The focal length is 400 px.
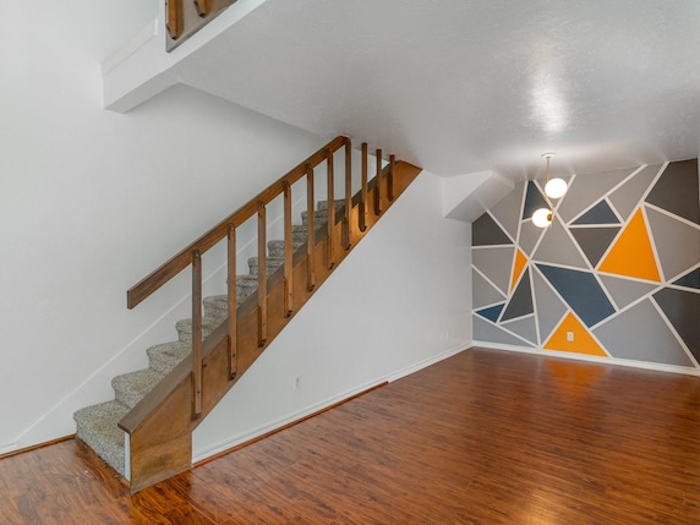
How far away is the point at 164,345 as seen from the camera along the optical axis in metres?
3.41

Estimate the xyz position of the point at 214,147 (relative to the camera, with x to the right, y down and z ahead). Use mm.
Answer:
(-1341, -1138, 3895)

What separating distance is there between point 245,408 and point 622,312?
16.5 ft

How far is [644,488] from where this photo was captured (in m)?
2.46

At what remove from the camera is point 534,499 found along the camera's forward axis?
91.9 inches

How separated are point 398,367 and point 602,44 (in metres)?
3.67

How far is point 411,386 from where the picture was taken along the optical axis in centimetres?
451

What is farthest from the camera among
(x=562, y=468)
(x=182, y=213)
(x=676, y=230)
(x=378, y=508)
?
(x=676, y=230)

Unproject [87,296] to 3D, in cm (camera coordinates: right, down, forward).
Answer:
(-209, 27, 310)

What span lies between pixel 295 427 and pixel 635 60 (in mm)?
3519

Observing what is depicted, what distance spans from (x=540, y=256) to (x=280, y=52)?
16.3 ft

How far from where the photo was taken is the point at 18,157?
2.75 meters

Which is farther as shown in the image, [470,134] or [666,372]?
[666,372]

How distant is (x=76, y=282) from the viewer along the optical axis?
304cm

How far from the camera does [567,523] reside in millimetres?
2130

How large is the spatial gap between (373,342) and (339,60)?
293cm

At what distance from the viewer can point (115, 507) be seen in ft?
7.15

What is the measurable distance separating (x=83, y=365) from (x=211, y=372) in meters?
1.22

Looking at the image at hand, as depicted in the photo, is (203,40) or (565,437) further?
(565,437)

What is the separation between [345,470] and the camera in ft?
8.63

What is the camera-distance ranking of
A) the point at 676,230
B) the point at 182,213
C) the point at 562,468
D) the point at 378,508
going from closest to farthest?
the point at 378,508
the point at 562,468
the point at 182,213
the point at 676,230

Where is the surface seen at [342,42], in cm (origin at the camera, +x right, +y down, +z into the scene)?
(-5, -125, 225)

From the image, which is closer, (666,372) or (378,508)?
(378,508)
